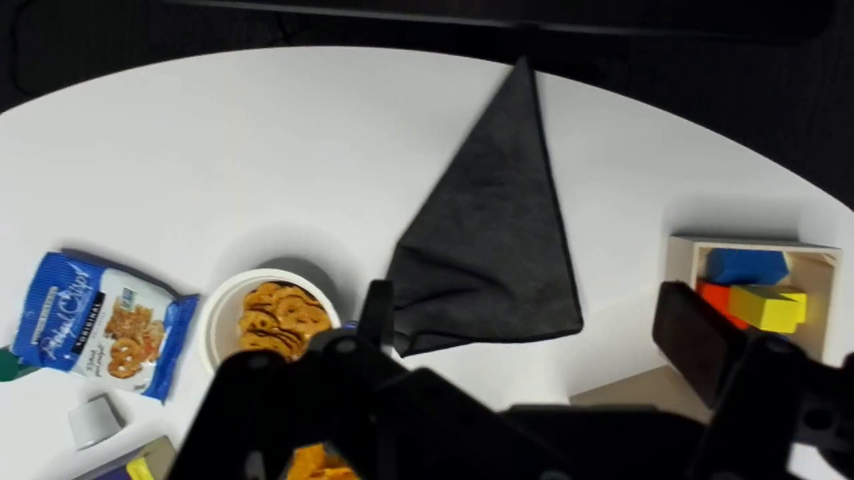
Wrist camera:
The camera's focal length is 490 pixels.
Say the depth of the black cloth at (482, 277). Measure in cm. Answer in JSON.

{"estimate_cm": 52.8}

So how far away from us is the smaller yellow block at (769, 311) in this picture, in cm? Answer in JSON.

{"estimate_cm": 45.2}

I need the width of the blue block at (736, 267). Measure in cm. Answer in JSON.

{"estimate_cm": 3.4}

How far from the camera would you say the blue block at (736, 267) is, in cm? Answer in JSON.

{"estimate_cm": 47.7}

